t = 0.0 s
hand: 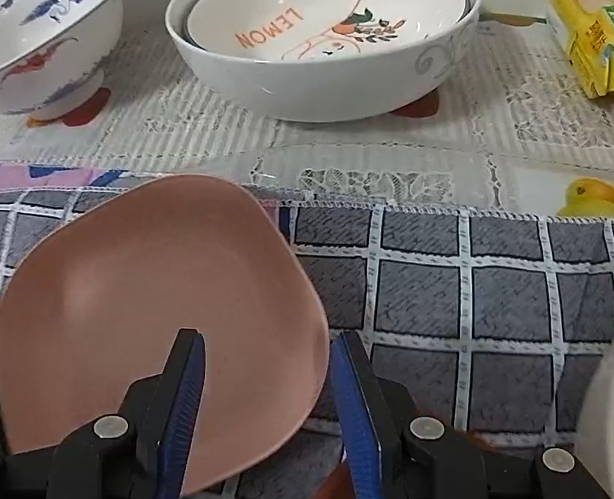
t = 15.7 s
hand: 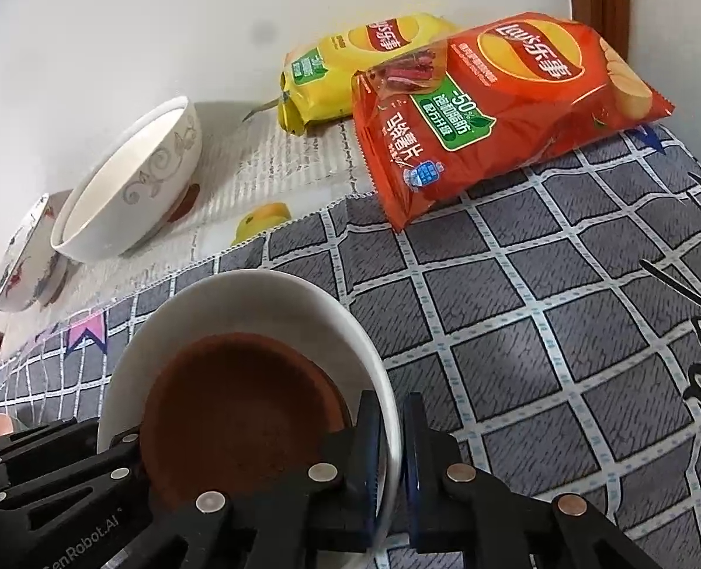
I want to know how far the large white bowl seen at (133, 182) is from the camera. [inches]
9.1 in.
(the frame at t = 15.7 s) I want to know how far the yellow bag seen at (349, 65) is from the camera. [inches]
9.7 in.
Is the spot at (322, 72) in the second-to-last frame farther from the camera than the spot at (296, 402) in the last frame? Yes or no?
Yes.
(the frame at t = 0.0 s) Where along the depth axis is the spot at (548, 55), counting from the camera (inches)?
11.2 in.
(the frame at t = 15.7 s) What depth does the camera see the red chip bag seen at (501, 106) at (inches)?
6.1 in.
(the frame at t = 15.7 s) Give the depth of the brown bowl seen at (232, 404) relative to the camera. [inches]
4.6 in.
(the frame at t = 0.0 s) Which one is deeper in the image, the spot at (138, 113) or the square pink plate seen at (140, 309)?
The spot at (138, 113).
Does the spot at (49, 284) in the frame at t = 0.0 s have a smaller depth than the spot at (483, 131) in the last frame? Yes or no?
No.
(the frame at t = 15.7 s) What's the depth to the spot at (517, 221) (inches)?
6.9 in.
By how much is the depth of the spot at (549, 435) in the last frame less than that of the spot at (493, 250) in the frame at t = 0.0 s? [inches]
3.4 in.
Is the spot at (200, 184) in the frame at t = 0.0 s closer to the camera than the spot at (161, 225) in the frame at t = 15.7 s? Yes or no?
Yes.
